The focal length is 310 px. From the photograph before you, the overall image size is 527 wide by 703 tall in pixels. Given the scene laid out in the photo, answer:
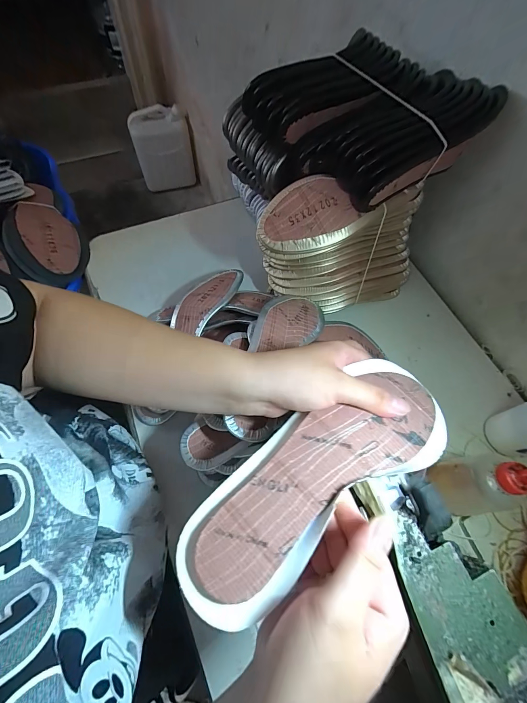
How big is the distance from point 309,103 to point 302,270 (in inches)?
6.96

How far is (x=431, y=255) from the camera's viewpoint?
0.510 meters

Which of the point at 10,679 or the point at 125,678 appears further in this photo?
the point at 125,678

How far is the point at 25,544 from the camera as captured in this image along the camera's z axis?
0.572 feet

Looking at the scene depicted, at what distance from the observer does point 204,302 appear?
1.425ft

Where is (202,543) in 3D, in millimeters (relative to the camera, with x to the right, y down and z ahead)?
(-40, 125, 204)

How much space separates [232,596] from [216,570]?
16mm

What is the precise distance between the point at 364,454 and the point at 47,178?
0.836 meters

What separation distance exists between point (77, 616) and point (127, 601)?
2.78 inches

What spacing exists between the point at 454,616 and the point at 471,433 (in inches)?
11.41

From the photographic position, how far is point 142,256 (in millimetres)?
543

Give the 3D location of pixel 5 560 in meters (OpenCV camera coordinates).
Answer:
(-0.135, 0.109, 0.164)

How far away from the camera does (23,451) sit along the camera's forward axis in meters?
0.185

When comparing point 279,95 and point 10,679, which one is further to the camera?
point 279,95

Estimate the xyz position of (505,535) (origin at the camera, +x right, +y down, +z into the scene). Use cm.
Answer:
(29.2, 22.2, 37.8)

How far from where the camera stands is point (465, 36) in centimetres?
34.7

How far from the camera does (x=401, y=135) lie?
29.5cm

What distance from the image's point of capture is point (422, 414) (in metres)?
0.264

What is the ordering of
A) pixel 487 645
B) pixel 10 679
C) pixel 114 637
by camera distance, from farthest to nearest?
pixel 114 637 → pixel 487 645 → pixel 10 679

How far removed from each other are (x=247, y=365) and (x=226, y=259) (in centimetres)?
33.5

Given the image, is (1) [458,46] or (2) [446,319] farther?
(2) [446,319]

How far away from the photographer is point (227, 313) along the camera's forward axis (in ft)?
1.462

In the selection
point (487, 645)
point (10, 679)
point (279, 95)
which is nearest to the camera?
point (10, 679)
